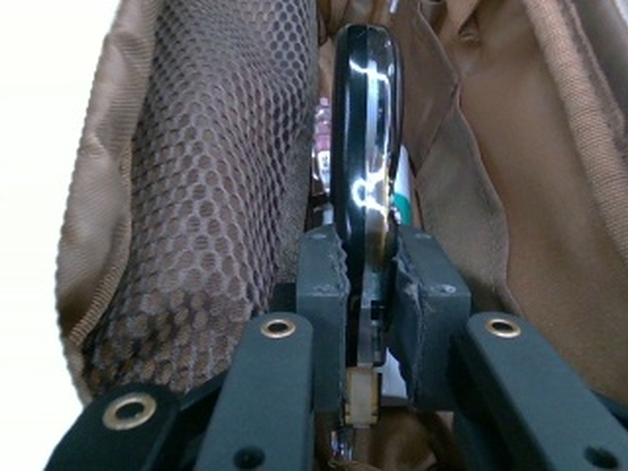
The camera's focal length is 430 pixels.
Determine the distance from the surface at x=387, y=154 to the surface at x=369, y=413. In metres, please. Answer in a sentence.
Answer: distance from the surface at x=387, y=154 to the surface at x=369, y=413 is roughly 0.056 meters
From the viewpoint of this shot, is the surface at x=462, y=216 under 0.3 meters away? Answer yes or no.
Answer: yes
Tell me the distance from the viewpoint to the surface at x=65, y=450. In metres, please. Answer in a sentence.
Answer: The surface at x=65, y=450 lies at roughly 0.051 meters from the camera.
Say how much deeper the surface at x=405, y=175 sits than the surface at x=554, y=112. In metres, please. Answer in a sentence.
Answer: Seen from the camera, the surface at x=405, y=175 lies further off than the surface at x=554, y=112 by about 0.072 meters.
Depth estimate for the surface at x=369, y=413, please. In metres, please. Answer in a sentence.
Answer: The distance between the camera and the surface at x=369, y=413 comes out to 0.091 meters.
Give me the range from the camera to the surface at x=387, y=154. In metres, please. Answer in a sentence.
Answer: The estimated depth of the surface at x=387, y=154 from the camera is 0.091 meters.
